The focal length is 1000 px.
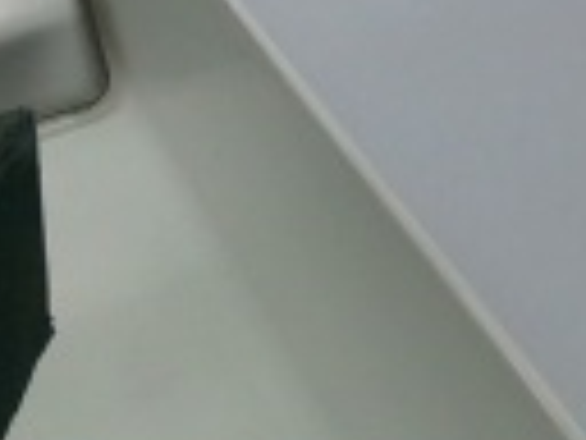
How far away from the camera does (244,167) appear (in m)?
0.234

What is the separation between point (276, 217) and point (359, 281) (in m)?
0.035

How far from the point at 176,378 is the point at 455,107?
131 mm

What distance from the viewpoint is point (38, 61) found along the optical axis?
0.985 feet

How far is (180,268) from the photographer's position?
277mm

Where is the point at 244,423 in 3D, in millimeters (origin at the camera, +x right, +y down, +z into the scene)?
(-12, 49, 250)

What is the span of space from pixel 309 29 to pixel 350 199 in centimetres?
17.1

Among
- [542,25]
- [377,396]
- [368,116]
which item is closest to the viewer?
[377,396]

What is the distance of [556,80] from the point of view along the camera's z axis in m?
0.333

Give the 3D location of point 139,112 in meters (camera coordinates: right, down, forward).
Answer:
(-0.048, -0.034, 0.306)

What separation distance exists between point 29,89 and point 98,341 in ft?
0.284

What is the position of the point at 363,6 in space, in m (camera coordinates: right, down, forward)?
(0.026, -0.077, 0.353)

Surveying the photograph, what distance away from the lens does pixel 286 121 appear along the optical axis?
202mm

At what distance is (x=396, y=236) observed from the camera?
0.174 m

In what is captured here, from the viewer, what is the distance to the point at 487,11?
354mm

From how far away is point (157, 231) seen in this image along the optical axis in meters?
0.285

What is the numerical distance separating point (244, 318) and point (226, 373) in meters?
0.015

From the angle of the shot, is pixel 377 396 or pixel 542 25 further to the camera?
pixel 542 25

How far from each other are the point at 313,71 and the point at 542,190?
0.085 metres

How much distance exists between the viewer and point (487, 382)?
0.165m

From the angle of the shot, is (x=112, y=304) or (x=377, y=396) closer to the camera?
(x=377, y=396)

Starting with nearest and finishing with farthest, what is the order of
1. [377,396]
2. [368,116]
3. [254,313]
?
[377,396], [254,313], [368,116]
